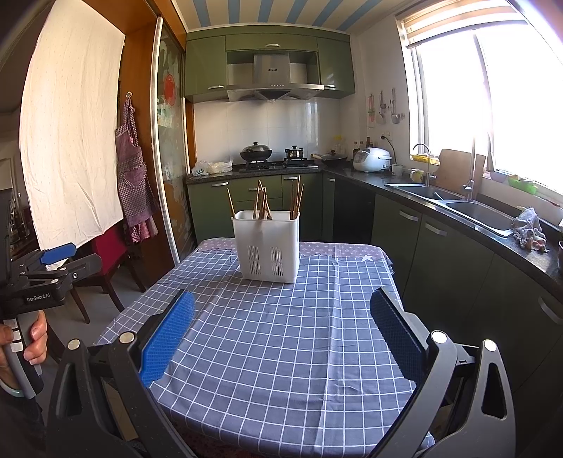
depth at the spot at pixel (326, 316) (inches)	15.2
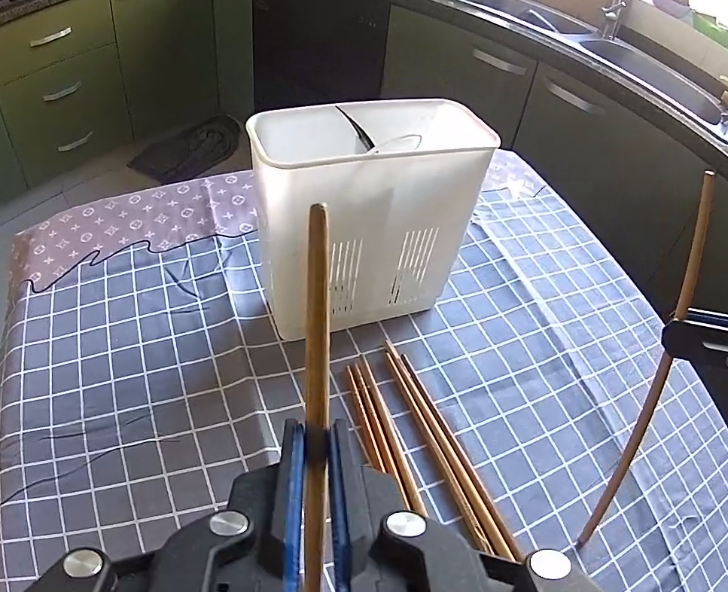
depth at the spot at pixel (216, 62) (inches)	65.0
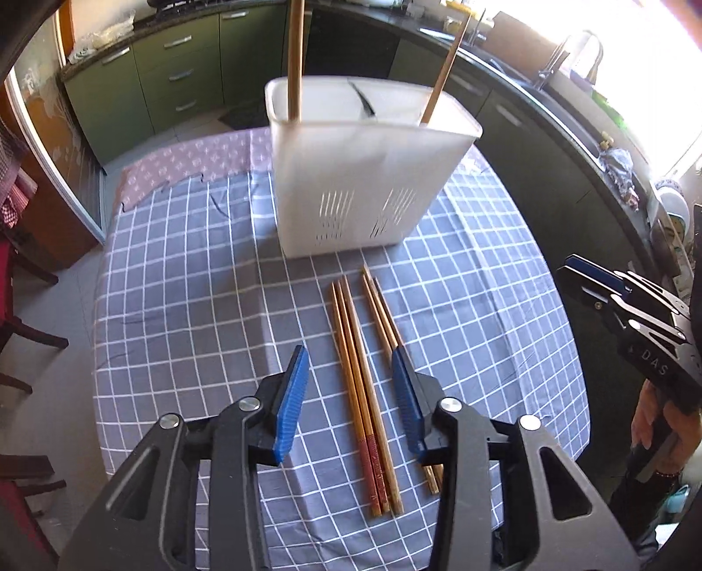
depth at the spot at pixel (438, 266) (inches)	11.4
